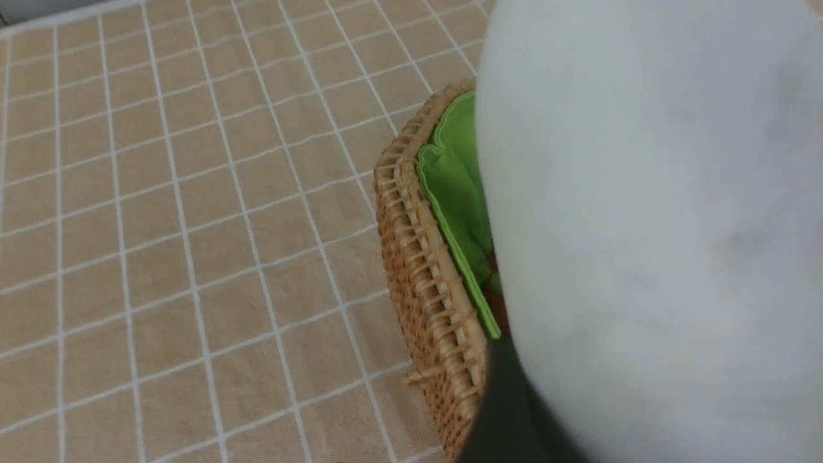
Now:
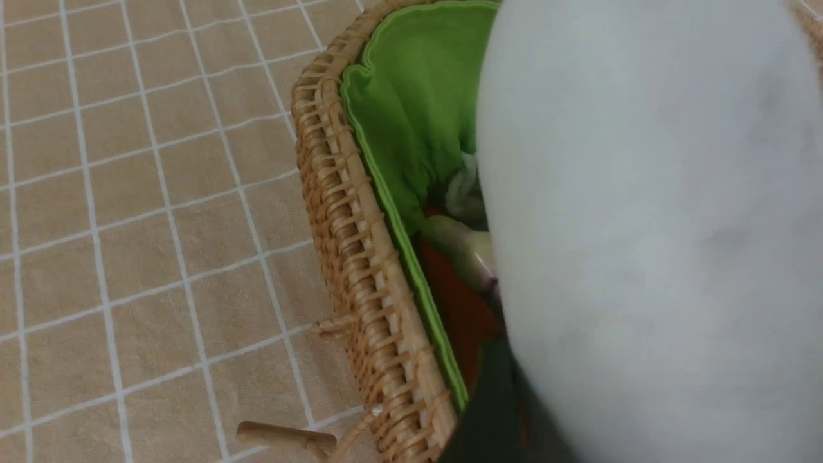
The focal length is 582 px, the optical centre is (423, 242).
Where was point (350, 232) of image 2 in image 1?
[431, 293]
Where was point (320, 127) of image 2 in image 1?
[400, 201]
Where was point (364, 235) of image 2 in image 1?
[444, 295]
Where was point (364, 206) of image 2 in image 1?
[443, 271]
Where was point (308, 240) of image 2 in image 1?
[383, 291]
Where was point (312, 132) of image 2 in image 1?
[393, 206]
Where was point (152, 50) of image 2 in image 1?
[237, 125]
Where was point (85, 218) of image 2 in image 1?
[186, 279]
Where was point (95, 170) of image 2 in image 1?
[193, 235]
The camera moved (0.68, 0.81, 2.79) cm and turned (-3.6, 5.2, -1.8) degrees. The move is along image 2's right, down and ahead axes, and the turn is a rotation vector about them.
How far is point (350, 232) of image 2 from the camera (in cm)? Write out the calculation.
In image 1: (431, 293)
Lens distortion: small
Without the rotation = (431, 293) rotated by (3.6, -5.2, 1.8) degrees = (377, 256)
Parallax in x = 377 - 350 = 27 px
Pixels from centre = 377 - 423 = -46 px
Depth = (focal length * move right - pixels from centre * move ahead) / parallax = (582 * 0.68 - (-46) * 2.79) / 27 = (395.76 - (-128.34)) / 27 = 524.1 / 27 = 19.4 cm
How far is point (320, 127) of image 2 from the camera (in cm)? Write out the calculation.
In image 1: (400, 201)
Lens distortion: small
Without the rotation = (400, 201) rotated by (3.6, -5.2, 1.8) degrees = (348, 162)
Parallax in y = 162 - 127 = 35 px
Pixels from centre = 162 - 242 = -80 px
Depth = (focal length * move down - pixels from centre * move ahead) / parallax = (582 * 0.81 - (-80) * 2.79) / 35 = (471.42 - (-223.2)) / 35 = 694.62 / 35 = 19.8 cm
